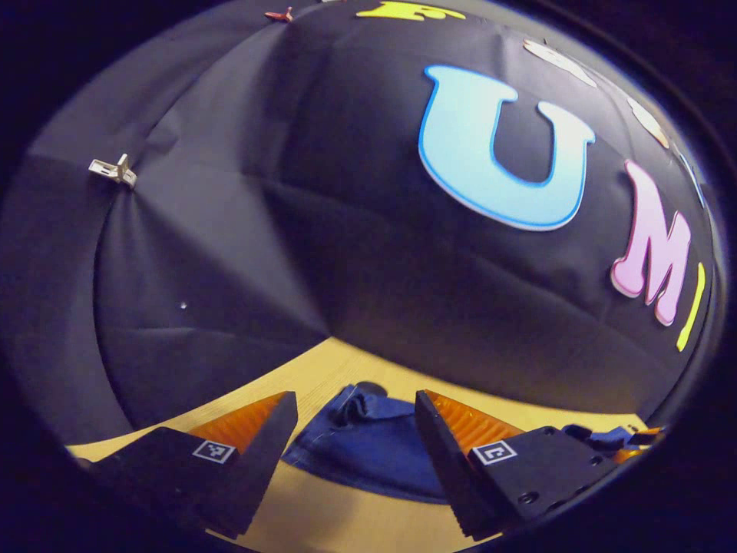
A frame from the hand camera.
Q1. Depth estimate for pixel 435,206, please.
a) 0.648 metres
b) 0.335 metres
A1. b) 0.335 metres

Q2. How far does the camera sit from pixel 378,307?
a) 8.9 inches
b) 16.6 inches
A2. b) 16.6 inches

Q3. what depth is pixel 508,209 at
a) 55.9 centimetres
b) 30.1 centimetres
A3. b) 30.1 centimetres

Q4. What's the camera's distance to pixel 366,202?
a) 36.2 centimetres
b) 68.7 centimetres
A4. a) 36.2 centimetres

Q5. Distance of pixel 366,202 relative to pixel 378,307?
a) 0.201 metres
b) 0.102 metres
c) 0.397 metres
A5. a) 0.201 metres

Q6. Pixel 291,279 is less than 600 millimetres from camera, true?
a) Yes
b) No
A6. a) Yes

